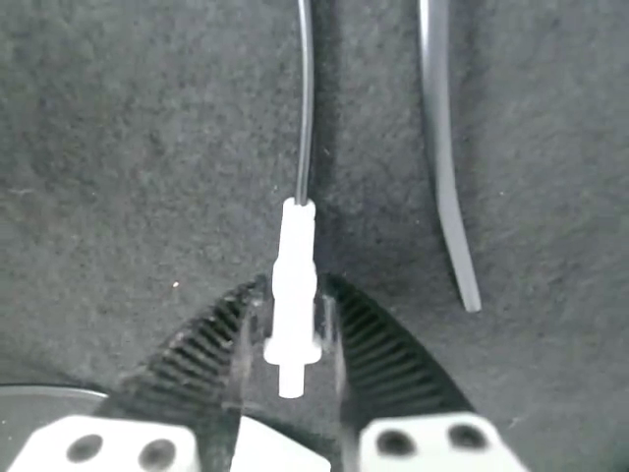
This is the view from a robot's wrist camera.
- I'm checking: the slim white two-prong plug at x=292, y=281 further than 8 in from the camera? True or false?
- false
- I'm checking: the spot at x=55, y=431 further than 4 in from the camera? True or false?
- false
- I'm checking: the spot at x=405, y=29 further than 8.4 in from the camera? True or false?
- false
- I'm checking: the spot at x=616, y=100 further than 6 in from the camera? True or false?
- false
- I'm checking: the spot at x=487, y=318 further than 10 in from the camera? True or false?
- false
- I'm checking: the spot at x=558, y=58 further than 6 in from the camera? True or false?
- false
